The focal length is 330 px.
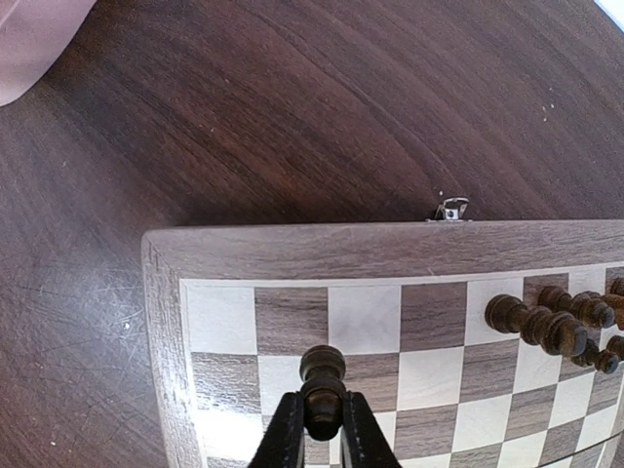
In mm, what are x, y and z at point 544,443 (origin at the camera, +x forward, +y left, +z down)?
(130, -130, 121)

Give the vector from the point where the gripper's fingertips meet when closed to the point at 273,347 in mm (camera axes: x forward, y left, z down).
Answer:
(42, 20, -5)

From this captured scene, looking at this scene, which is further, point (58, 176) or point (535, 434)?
point (58, 176)

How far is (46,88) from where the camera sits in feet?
0.54

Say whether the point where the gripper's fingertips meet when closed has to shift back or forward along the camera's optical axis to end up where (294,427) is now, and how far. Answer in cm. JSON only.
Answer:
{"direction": "back", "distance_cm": 1.9}

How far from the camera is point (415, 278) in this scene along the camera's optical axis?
5.27 inches

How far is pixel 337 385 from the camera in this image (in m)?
0.09

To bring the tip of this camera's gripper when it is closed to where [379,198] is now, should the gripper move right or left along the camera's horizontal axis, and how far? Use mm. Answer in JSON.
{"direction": "right", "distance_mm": 29}

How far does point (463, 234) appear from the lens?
0.440ft

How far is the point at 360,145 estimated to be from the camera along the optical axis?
0.523 ft

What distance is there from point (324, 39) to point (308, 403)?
0.17m

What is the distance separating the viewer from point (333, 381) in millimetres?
93

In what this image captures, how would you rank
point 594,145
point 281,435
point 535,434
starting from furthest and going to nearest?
point 594,145 → point 535,434 → point 281,435

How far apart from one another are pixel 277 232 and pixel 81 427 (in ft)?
0.66

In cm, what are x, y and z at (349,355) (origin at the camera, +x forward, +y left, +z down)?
(13.3, -1.4, 5.3)

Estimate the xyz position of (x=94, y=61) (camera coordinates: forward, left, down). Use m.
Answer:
(0.163, 0.146, -0.111)

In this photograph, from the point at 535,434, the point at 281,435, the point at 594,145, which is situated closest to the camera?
the point at 281,435

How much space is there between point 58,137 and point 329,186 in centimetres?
17.7

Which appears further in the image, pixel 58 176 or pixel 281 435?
pixel 58 176

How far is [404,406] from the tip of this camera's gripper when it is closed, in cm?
6.1

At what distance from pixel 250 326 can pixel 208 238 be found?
0.135ft

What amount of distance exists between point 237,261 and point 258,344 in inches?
1.44

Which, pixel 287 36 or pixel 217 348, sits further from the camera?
pixel 287 36

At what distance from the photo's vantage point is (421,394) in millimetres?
132

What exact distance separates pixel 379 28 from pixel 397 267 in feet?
0.43

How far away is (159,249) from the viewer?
0.14m

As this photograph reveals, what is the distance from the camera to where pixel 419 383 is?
0.435 feet
